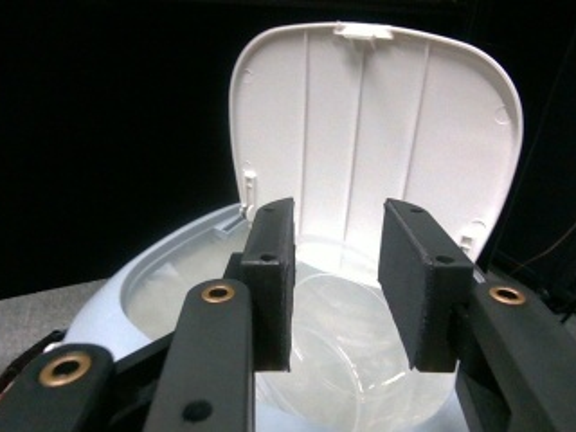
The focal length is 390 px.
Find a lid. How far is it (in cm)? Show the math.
Location: (375, 116)
Edges: (233, 142), (521, 142)
Span in pixels = 521 - 233 = 288 px
Physical span ≈ 16.9 cm
Distance = focal length × physical span / span in pixels = 390 × 16.9 / 288 = 22.9 cm
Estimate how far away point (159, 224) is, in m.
1.227
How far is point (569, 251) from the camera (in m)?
1.327
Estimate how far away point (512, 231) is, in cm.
143.0
